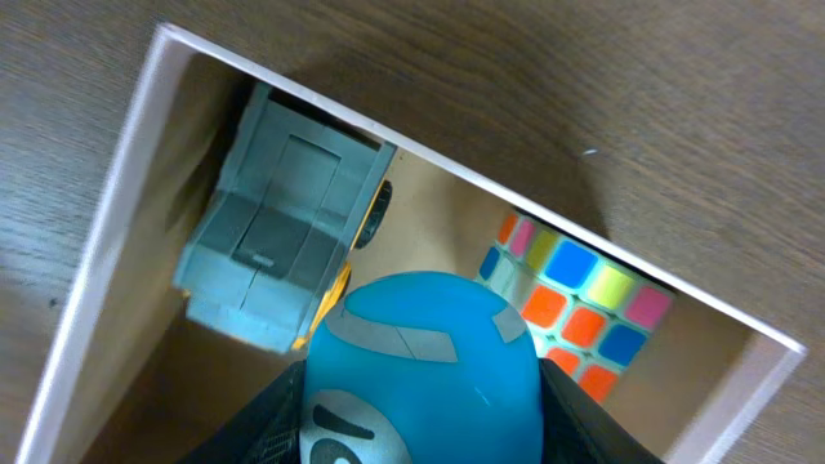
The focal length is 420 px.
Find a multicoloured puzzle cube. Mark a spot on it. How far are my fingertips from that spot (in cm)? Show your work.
Where the fingertips would meet: at (407, 384), depth ≈ 9.5 cm
Multicoloured puzzle cube: at (591, 307), depth ≈ 16.3 cm
Ahead = object depth - fingertip depth = 16.3 - 9.5 = 6.8 cm
Right of the fingertips ≈ 7.1 cm
Down from the fingertips ≈ -0.5 cm
Distance = √(ahead² + right² + down²) = √(6.8² + 7.1² + (-0.5)²) = 9.8 cm
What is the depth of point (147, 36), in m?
0.181
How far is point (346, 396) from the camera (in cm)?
7.2
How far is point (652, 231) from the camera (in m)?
0.218
